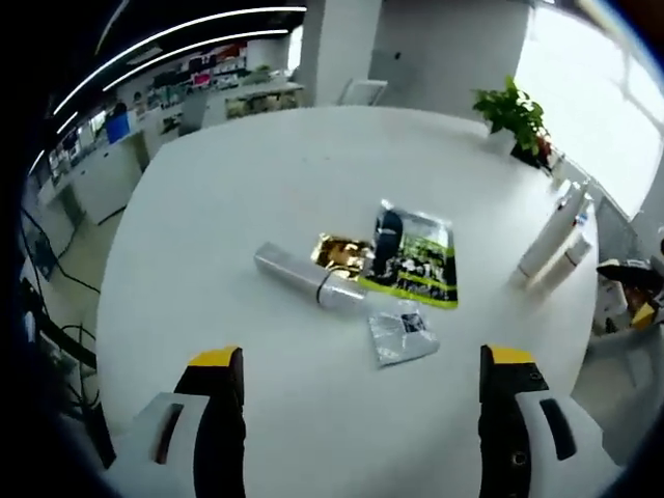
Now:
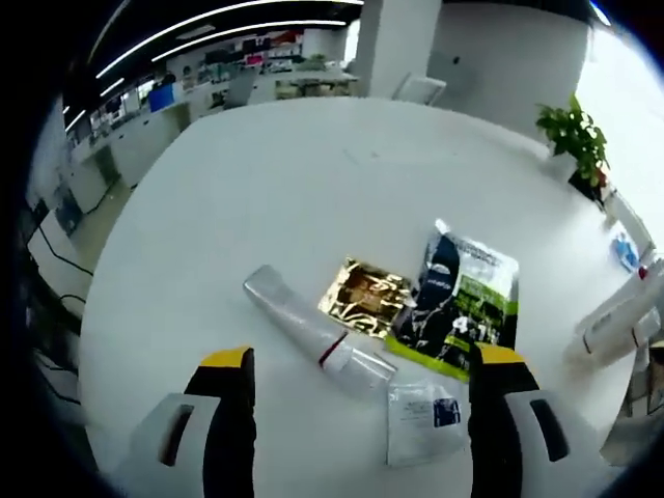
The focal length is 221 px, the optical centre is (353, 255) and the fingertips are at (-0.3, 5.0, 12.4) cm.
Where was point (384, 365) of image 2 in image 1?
[360, 292]
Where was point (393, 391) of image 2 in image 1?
[372, 315]
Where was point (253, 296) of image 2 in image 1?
[262, 263]
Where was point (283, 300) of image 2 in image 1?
[284, 261]
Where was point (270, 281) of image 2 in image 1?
[272, 250]
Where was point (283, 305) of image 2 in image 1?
[284, 265]
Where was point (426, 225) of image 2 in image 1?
[375, 204]
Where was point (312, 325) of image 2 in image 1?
[306, 274]
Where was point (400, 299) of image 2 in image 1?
[363, 254]
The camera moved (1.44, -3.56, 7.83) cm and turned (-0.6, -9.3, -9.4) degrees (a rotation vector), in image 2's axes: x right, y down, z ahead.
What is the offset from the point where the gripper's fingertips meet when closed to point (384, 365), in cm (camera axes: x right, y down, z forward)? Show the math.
Same point in image 1: (360, 292)
Lens distortion: too large to triangulate
Depth by eye: about 12.9 cm
Right of the camera: about 2.0 cm
Down from the camera: about 7.1 cm
From the fingertips = (right, down, depth) - fingertips = (2.0, 7.1, 12.9) - (-0.3, 5.0, 12.4) = (2.3, 2.1, 0.5) cm
Between the fingers? no
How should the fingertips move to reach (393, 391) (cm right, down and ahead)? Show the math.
Same point in image 1: (372, 315)
Lens distortion: too large to triangulate
Depth by eye: about 13.2 cm
Right of the camera: about 2.8 cm
Down from the camera: about 9.5 cm
From the fingertips = (right, down, depth) - fingertips = (2.8, 9.5, 13.2) - (-0.3, 5.0, 12.4) = (3.1, 4.5, 0.8) cm
Between the fingers? no
